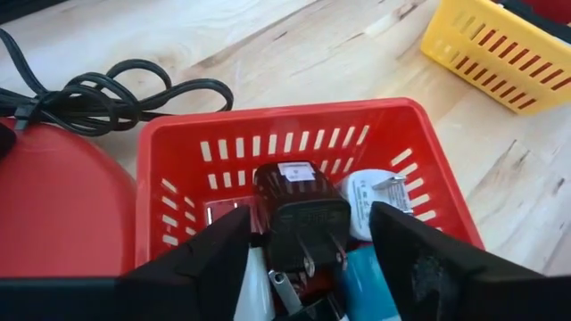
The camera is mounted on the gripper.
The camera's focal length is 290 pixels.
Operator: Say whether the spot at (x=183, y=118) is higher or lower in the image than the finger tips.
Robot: higher
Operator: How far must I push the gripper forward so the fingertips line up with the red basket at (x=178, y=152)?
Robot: 1 cm
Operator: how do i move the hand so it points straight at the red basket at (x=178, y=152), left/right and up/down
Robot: left: 5 cm; up: 2 cm
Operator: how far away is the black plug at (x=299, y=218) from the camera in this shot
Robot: 10 cm
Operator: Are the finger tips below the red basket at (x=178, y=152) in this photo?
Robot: yes
